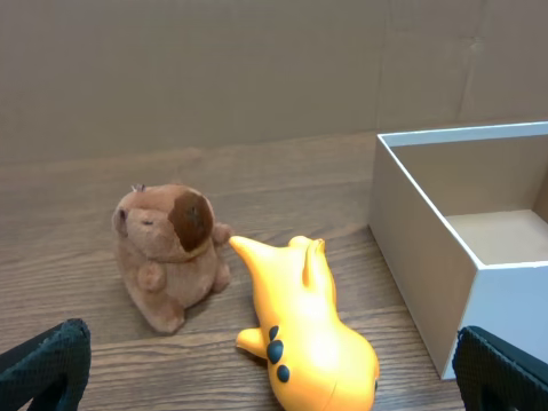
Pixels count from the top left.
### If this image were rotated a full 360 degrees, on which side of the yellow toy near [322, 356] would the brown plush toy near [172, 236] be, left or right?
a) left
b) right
a) left

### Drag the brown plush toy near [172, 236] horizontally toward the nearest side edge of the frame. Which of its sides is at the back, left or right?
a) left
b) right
b) right

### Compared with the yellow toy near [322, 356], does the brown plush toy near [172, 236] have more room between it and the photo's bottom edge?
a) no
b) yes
b) yes

